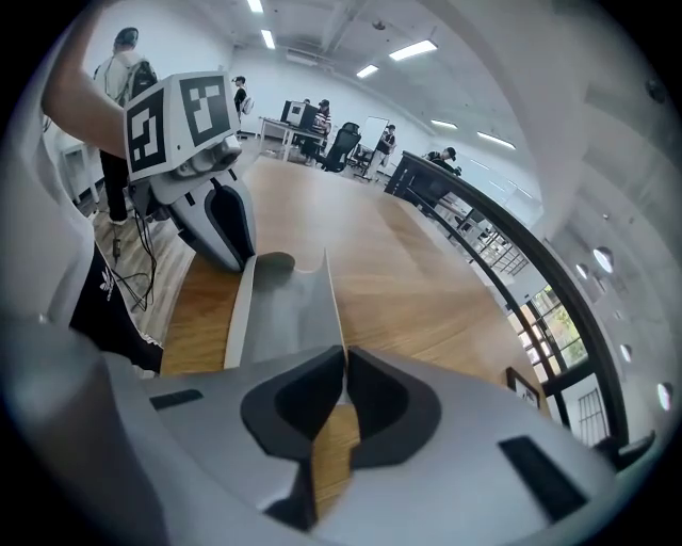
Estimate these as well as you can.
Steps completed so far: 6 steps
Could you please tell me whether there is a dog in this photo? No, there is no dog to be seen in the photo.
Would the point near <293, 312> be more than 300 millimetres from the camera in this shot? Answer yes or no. No.
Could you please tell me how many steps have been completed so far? 6 steps
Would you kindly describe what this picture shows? A fisheye view looks past a gripper's dark-tipped jaws to a wooden table with a pale, sheet-like object on it, a second gripper bearing black-and-white markers, and several people in a bright room with office furniture.
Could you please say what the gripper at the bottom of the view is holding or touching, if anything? Possibly the edge of a pale, sheet-like object
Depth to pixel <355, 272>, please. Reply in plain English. The camera sees pixel <355, 272> at a depth of 256 millimetres.
